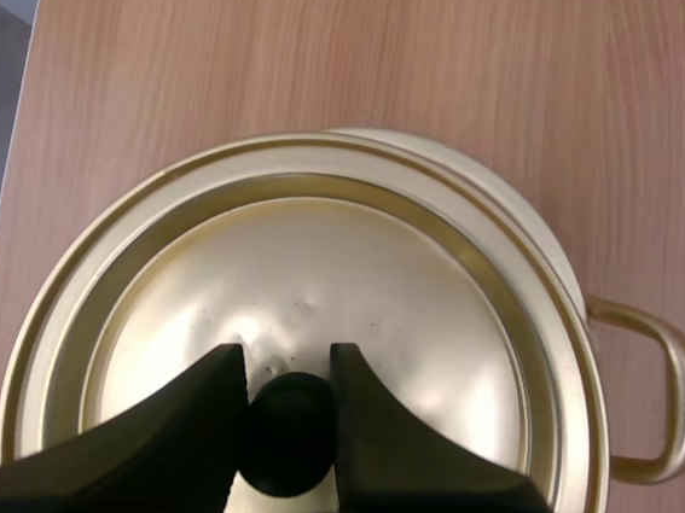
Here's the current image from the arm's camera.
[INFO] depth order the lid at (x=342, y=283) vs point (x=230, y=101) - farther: point (x=230, y=101)
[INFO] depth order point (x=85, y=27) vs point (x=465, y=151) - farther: point (x=85, y=27)
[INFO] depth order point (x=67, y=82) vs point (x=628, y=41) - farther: point (x=67, y=82)
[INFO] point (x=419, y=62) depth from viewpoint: 24.3 centimeters
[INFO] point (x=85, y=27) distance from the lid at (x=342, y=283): 24.8 centimeters
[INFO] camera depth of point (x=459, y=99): 23.9 centimeters
